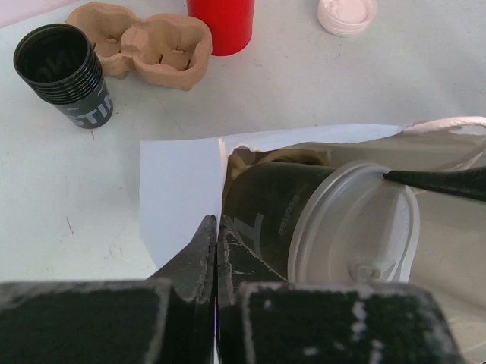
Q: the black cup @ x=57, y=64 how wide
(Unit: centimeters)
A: 8.4 centimeters.
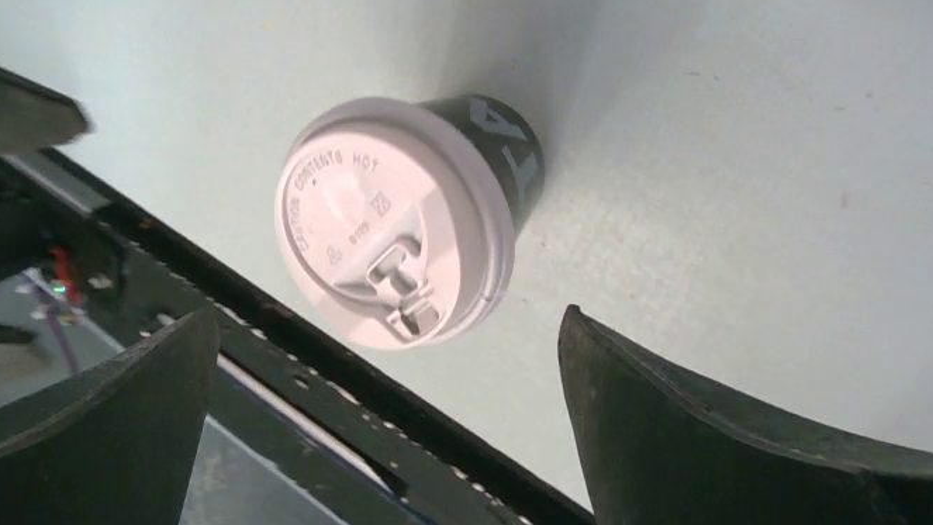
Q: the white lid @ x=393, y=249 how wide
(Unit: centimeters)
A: 8.3 centimeters.
